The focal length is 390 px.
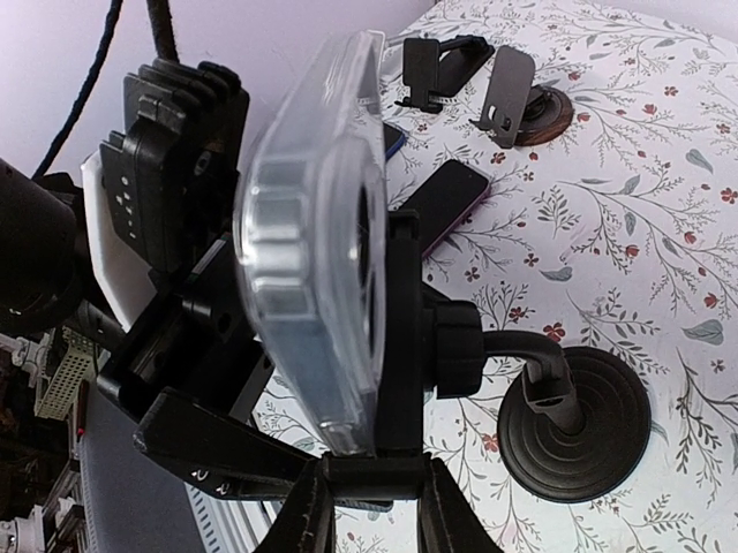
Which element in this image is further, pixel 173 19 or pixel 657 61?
pixel 173 19

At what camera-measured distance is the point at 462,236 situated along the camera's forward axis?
14.42 inches

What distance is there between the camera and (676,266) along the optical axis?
0.240 meters

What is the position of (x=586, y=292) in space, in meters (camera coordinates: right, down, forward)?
(0.170, 0.014, 0.278)

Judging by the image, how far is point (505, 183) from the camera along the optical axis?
366 millimetres

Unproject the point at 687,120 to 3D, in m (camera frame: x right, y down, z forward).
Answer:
(0.309, -0.150, 0.275)

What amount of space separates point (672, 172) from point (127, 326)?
400mm

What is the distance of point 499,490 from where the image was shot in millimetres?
246

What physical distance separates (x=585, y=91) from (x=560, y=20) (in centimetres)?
17.5

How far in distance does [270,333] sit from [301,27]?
28.83 inches

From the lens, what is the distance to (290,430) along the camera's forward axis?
37.2cm

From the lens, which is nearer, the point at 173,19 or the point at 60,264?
the point at 60,264

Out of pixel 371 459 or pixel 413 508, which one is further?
pixel 413 508

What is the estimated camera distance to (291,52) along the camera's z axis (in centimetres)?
63.9

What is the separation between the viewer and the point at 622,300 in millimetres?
257

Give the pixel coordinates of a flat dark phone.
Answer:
(444,202)

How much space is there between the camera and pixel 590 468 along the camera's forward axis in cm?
21.1

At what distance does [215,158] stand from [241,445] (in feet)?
0.285
